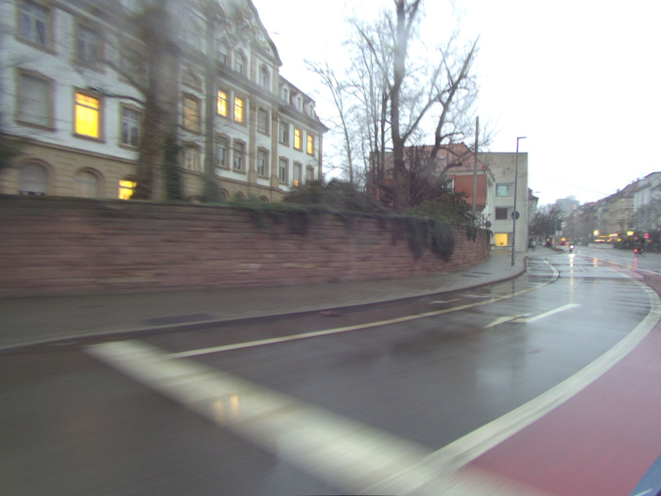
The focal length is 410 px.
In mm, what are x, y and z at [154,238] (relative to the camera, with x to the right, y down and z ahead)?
(-4663, -245, 11158)

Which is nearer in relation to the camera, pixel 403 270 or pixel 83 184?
pixel 403 270

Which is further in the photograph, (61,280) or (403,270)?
(403,270)

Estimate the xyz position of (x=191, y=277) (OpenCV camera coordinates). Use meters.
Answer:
(-3.84, 0.80, 11.64)

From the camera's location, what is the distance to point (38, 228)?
10.2 meters

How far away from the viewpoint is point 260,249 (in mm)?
12564

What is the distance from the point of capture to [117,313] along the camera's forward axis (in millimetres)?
8177

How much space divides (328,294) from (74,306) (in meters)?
5.89

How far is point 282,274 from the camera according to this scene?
13.0 m

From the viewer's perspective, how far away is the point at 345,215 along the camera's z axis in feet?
46.3

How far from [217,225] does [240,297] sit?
2478 mm

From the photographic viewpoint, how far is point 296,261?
43.5 feet

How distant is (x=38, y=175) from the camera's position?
24.3 metres

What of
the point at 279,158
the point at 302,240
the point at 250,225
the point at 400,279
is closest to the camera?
the point at 250,225

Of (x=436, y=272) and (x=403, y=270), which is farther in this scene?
(x=436, y=272)

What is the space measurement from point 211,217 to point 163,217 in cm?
125

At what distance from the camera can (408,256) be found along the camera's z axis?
16714 millimetres

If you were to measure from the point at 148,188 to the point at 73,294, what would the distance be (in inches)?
258

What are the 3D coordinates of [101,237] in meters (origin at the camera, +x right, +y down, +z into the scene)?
(-5.78, -0.25, 10.72)

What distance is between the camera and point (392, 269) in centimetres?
1598

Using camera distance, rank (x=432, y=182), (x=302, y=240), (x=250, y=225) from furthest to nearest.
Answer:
(x=432, y=182), (x=302, y=240), (x=250, y=225)

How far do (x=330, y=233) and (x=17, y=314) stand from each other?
8.51m

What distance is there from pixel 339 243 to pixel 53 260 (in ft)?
26.4
